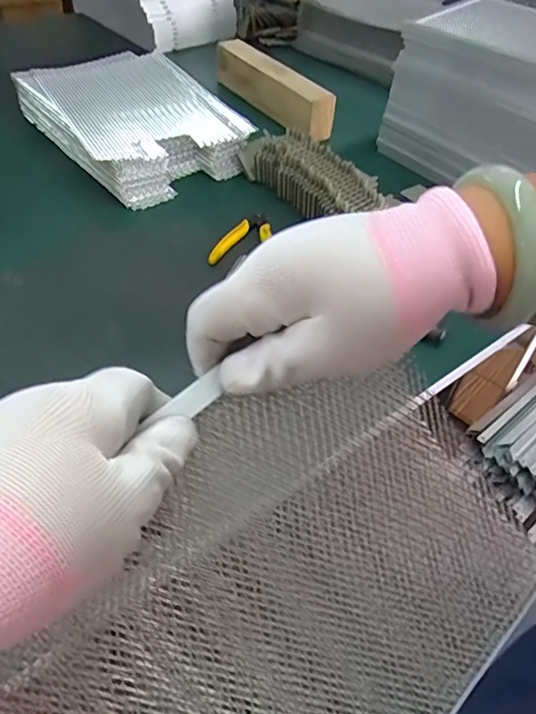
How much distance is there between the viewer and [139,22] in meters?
1.016

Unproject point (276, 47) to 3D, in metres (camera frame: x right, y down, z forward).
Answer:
(0.018, -0.647, 1.125)

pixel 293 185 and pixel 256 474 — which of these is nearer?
pixel 256 474

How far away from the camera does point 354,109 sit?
99.4 centimetres

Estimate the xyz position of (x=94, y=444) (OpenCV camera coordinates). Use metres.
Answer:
(-0.058, 0.029, 0.181)

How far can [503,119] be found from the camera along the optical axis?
660 millimetres

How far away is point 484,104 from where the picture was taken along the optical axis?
26.32 inches

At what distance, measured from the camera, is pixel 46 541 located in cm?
15.5

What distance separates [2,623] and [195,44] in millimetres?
1153

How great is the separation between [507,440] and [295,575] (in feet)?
1.208

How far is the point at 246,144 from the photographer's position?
2.453 ft

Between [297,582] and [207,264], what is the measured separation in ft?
1.238

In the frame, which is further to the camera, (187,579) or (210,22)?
(210,22)

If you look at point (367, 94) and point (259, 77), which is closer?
point (259, 77)

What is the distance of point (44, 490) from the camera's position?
6.32 inches

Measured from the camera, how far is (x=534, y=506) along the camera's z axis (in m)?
0.606

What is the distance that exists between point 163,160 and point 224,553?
51.7cm

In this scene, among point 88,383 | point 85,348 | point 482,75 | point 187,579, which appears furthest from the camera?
point 482,75

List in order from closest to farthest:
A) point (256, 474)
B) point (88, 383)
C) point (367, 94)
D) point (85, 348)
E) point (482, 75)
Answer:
point (88, 383) < point (256, 474) < point (85, 348) < point (482, 75) < point (367, 94)

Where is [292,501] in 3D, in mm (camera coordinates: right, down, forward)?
(16, 98, 364)

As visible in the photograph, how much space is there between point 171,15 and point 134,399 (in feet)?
3.433

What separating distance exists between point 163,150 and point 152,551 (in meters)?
0.547

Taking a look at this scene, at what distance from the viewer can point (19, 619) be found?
14.9 centimetres
